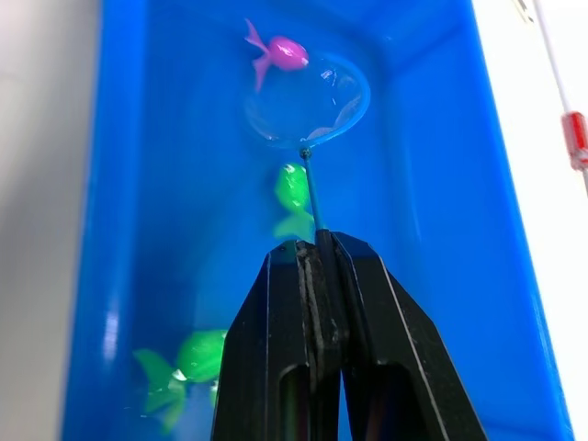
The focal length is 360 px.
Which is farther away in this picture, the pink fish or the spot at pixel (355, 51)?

spot at pixel (355, 51)

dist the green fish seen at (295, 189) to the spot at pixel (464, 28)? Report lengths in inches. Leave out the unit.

5.1

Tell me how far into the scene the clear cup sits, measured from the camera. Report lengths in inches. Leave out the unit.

No clear cup in view.

